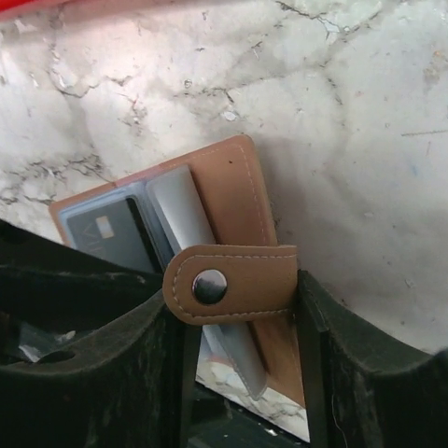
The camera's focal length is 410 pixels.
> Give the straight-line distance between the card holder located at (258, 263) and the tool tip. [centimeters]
2.8 cm
